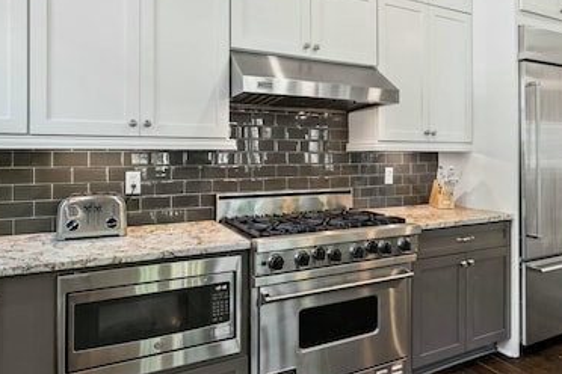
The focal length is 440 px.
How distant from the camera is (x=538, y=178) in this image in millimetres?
2726

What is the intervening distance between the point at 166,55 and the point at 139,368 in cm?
138

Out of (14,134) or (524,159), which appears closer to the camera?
(14,134)

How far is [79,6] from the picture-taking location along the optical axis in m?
1.96

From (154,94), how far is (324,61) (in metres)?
0.96

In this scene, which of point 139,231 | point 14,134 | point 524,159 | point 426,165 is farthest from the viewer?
point 426,165

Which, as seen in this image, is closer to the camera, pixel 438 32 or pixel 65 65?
pixel 65 65

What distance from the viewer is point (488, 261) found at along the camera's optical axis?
2.71 m

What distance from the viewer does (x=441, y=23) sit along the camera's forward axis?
2.81 metres

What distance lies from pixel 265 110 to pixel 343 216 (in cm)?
80

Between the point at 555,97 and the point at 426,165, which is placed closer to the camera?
the point at 555,97

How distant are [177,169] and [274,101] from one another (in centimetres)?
67

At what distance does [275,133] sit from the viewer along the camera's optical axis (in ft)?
8.95

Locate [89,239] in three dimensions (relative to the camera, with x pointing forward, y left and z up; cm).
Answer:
(205, 83, -22)

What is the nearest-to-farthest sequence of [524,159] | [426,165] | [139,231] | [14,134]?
1. [14,134]
2. [139,231]
3. [524,159]
4. [426,165]

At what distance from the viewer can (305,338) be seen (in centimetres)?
221

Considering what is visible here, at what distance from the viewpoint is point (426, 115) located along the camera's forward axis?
281cm

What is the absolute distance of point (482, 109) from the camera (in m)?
2.91

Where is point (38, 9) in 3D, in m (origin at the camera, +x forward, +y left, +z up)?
(1.90, 1.01, 0.75)

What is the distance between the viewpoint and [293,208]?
9.07 feet

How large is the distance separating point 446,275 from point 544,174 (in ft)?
3.19

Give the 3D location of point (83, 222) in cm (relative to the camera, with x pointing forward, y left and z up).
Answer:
(204, 86, -15)

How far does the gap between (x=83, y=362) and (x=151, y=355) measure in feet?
0.81
